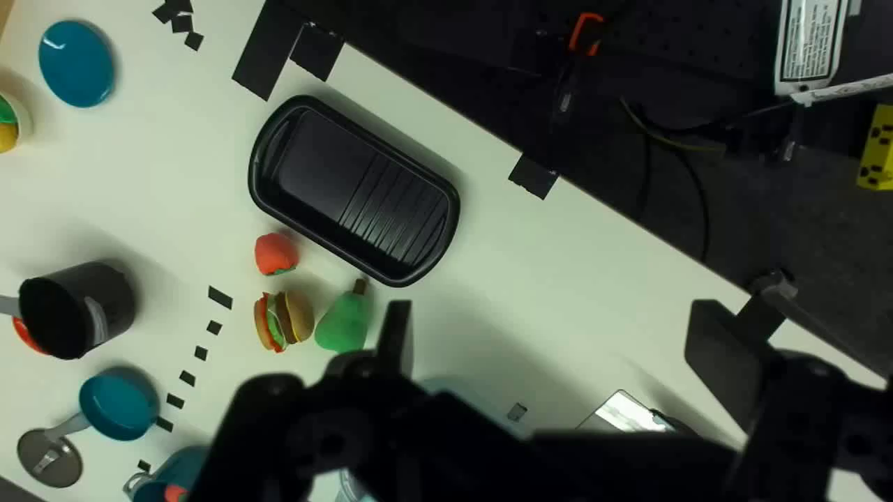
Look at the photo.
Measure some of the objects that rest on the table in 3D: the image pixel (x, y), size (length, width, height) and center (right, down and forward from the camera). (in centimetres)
black rectangular tray: [324, 176], [26.1, 15.5, 2.3], [-11.5, -7.1, 63.9] cm
red toy tomato: [275, 254], [4.8, 4.7, 4.6], [-21.5, 0.0, 66.6] cm
toy hamburger: [282, 320], [7.4, 5.4, 6.7], [-21.3, 8.5, 68.2] cm

